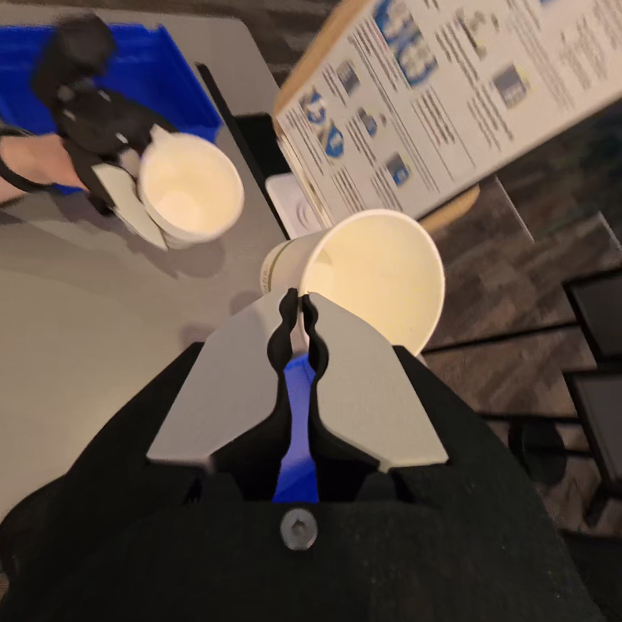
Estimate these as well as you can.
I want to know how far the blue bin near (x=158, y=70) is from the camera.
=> roughly 23.5in
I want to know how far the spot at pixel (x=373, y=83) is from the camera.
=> roughly 17.3in
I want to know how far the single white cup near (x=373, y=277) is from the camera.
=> roughly 7.1in
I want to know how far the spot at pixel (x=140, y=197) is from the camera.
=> roughly 11.6in
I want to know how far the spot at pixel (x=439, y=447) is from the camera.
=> roughly 2.6in
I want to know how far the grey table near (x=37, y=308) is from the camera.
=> roughly 17.1in
